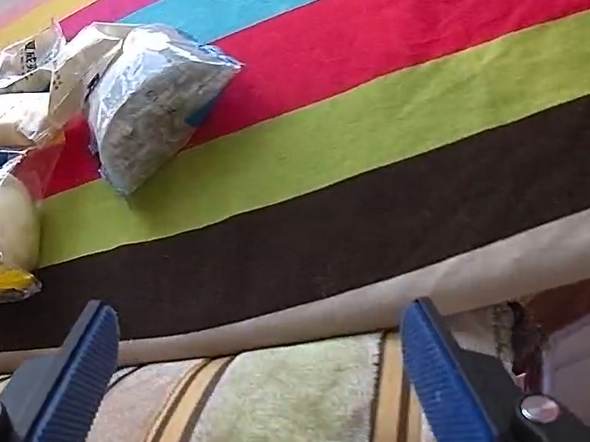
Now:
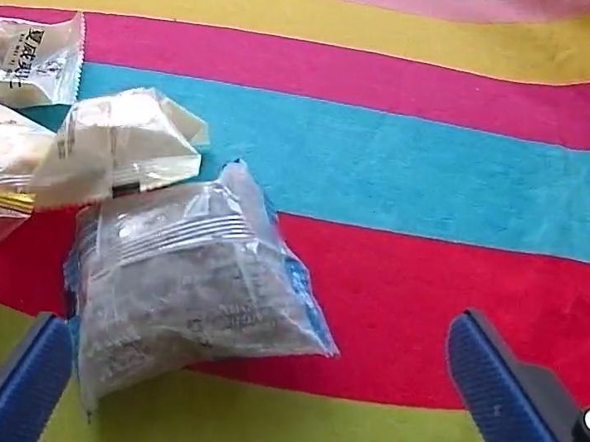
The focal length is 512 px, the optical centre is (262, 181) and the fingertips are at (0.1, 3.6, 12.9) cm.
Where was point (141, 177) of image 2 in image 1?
[98, 69]
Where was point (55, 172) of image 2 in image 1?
[57, 99]
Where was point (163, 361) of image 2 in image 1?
[156, 144]
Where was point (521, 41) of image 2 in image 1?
out of view
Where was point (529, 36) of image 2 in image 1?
out of view
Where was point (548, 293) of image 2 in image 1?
out of view
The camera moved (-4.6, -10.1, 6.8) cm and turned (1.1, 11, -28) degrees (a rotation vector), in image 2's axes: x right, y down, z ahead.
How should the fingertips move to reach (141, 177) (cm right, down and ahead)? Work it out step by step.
Match in image 1: (98, 69)
Lens distortion: too large to triangulate
Depth ≈ 16.2 cm
Right of the camera = (x − centre x) × depth ÷ focal length = (141 − 262) × 16.2 ÷ 512 = -3.8 cm
Down from the camera = (y − centre y) × depth ÷ focal length = (177 − 181) × 16.2 ÷ 512 = -0.1 cm
Offset = (right, down, depth) − fingertips = (-3.8, -0.1, 16.2) − (0.1, 3.6, 12.9) = (-3.9, -3.7, 3.3) cm
If I closed now, would that point be between the fingertips? no
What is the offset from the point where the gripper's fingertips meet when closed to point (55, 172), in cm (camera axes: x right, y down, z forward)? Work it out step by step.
Match in image 1: (57, 99)
Lens distortion: too large to triangulate
Depth ≈ 16.8 cm
Right of the camera ≈ -7.2 cm
Down from the camera ≈ -0.3 cm
Offset = (right, down, depth) − fingertips = (-7.2, -0.3, 16.8) − (0.1, 3.6, 12.9) = (-7.3, -3.9, 3.9) cm
If I closed now, would that point be between the fingertips? no
